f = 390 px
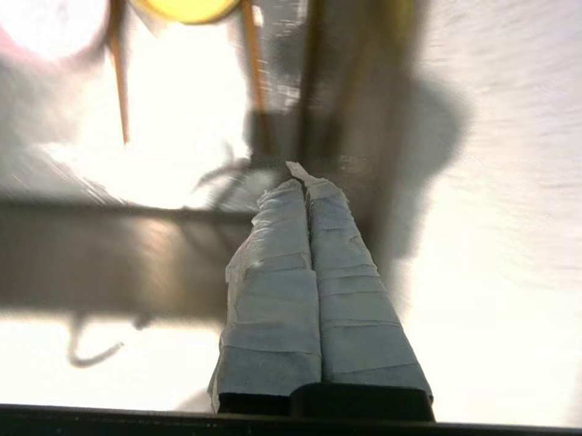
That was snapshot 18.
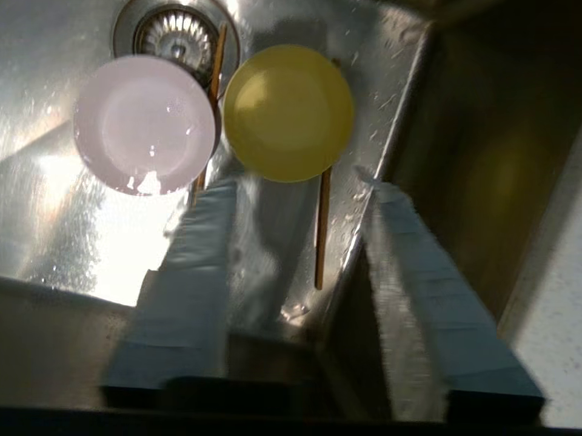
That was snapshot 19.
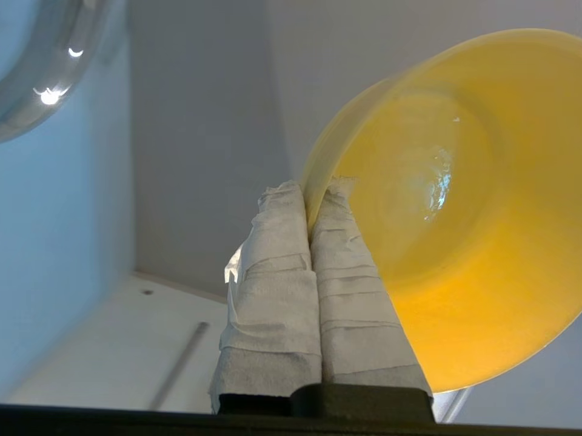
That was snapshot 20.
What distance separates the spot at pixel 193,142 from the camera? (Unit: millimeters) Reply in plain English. 584mm, roughly.
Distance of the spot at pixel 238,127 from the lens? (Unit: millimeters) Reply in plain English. Estimated at 565mm.
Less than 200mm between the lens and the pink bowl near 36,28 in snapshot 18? No
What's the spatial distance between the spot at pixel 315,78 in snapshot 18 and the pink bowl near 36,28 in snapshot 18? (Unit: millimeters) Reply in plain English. Somewhere around 249mm.
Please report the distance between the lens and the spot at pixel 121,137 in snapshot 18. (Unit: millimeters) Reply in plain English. The depth is 377mm.
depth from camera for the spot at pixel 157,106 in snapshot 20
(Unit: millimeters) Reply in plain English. Close to 559mm.
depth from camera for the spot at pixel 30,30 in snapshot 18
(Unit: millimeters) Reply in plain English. The spot at pixel 30,30 in snapshot 18 sits about 317mm away.
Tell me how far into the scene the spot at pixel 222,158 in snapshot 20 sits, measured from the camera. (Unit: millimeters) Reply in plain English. 590mm, roughly.
